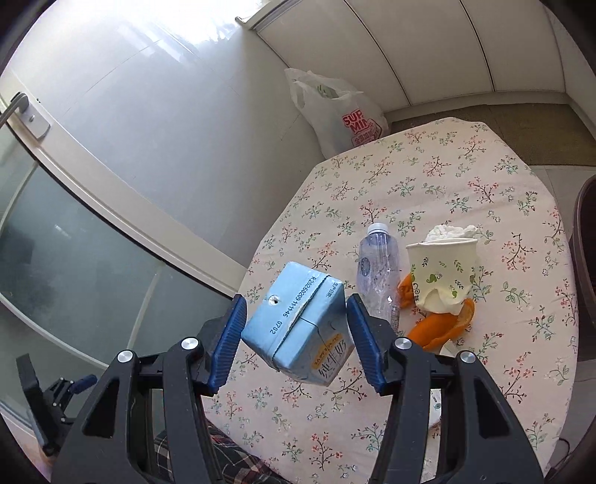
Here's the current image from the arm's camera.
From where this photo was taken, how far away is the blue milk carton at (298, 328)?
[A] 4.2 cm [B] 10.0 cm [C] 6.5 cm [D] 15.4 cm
B
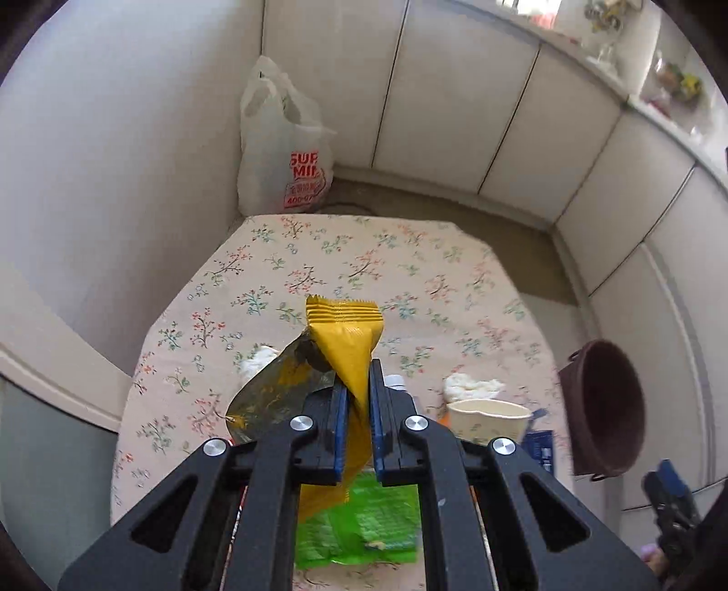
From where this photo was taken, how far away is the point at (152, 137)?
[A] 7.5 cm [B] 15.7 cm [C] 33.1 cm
C
